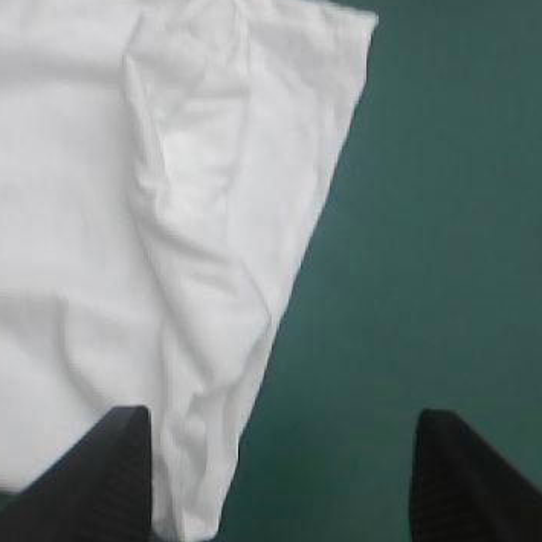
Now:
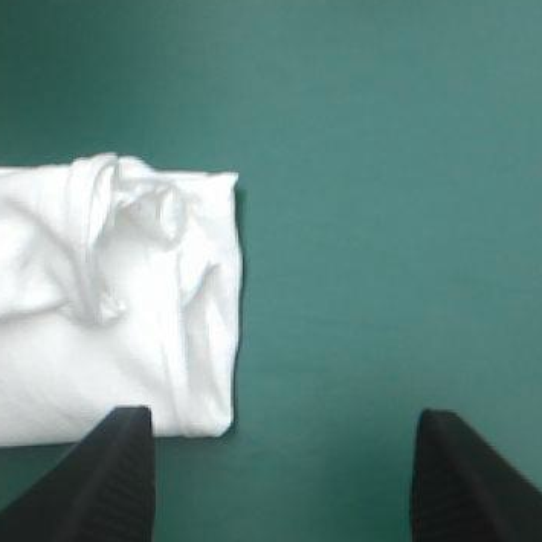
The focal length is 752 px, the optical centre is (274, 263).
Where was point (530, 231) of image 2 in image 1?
out of view
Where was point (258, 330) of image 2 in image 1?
[339, 172]
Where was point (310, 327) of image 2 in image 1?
[381, 181]
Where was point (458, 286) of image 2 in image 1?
[502, 179]
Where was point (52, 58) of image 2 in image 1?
out of view
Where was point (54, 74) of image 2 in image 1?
out of view
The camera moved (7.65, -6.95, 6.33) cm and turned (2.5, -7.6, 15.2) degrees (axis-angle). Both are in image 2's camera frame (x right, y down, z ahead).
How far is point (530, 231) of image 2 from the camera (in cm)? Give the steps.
Match in image 1: out of view, so can't triangulate
Depth: about 30.0 cm
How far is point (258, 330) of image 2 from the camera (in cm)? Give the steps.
Match in image 1: (339, 172)
Lens distortion: small
With the camera's turn undone = (339, 172) rotated by (-2.5, 7.6, -15.2) degrees = (417, 176)
Disparity in x = 417 - 258 = 159 px
Pixels from centre = 417 - 274 = 143 px
Depth = (focal length * move right - pixels from centre * move ahead) / disparity = (752 * 7.65 - 143 * 6.33) / 159 = (5752.8 - 905.19) / 159 = 4847.61 / 159 = 30.5 cm
